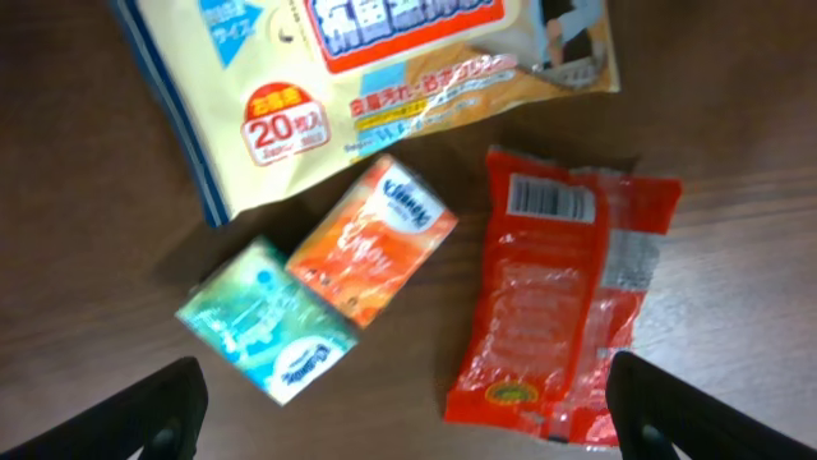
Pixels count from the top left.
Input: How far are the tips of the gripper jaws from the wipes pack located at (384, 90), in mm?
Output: 139
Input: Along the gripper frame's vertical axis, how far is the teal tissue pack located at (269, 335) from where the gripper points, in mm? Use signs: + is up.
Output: -65
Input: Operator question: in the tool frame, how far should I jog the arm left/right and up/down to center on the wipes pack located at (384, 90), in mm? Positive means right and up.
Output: -11, 46
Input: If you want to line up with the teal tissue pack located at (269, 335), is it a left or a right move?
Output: left
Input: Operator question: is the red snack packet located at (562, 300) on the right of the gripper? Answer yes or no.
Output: Yes
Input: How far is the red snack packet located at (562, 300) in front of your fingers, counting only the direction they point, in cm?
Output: 10.8
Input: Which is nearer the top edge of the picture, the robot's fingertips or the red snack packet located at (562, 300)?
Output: The red snack packet located at (562, 300)
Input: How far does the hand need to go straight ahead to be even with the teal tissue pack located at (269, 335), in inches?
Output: 3.6
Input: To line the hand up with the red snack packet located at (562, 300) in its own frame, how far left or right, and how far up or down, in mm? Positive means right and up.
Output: 81, -56
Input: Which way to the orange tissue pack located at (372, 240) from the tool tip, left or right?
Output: left
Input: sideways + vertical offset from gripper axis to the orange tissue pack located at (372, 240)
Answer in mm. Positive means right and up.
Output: -18, -23
